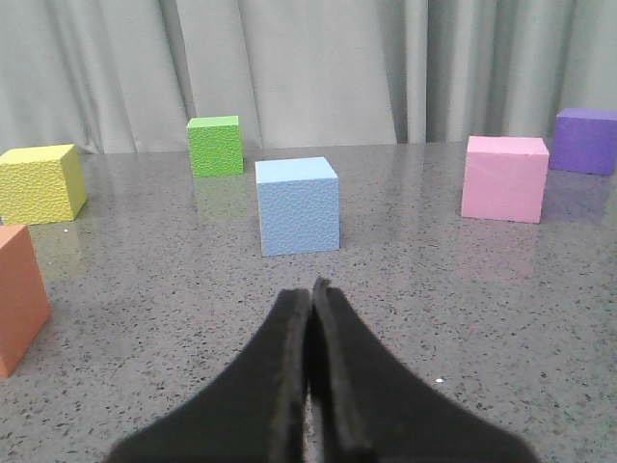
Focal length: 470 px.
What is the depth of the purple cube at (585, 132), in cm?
52.2
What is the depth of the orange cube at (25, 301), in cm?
26.6
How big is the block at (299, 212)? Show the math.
Actual size: about 7.8 cm
Opposite edges: (295, 159), (303, 251)
Size in the image = sqrt((303 - 295)^2 + (251 - 159)^2) = 92 px
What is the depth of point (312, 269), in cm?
34.1
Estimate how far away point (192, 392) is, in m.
0.229
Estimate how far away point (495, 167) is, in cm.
39.5
